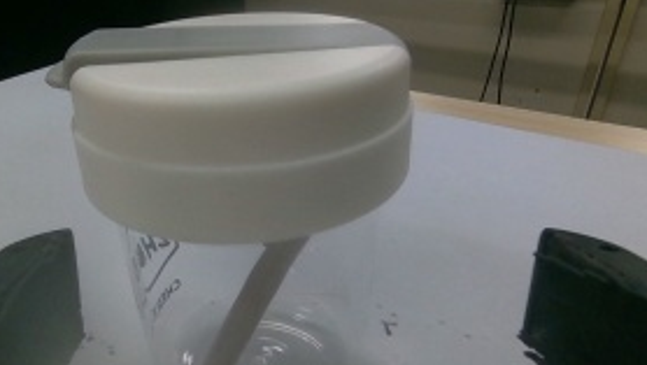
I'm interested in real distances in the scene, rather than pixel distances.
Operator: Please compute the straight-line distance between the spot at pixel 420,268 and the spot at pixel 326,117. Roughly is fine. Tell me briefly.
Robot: About 0.15 m, straight-line.
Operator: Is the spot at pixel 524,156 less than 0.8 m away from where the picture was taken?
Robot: yes
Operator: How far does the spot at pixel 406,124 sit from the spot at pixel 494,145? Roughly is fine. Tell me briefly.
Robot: Best guess: 0.26 m.
